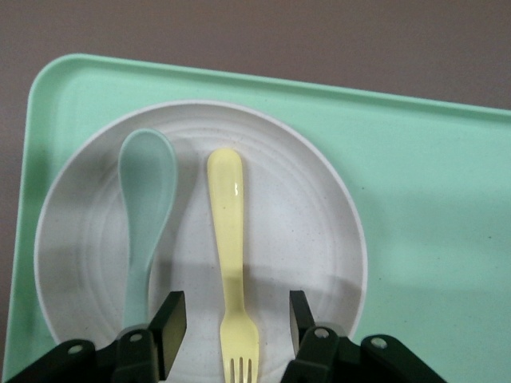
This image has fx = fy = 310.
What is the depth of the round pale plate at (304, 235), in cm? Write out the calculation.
True size ~ 19.2 cm
Edges: (36, 241), (363, 241)
Size in pixels = 363 - 36 = 327 px
Depth = focal length * true size / size in pixels = 310 * 19.2 / 327 = 18.2 cm
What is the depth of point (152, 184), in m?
0.184
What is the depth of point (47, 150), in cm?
20.5
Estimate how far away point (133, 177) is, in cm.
18.3
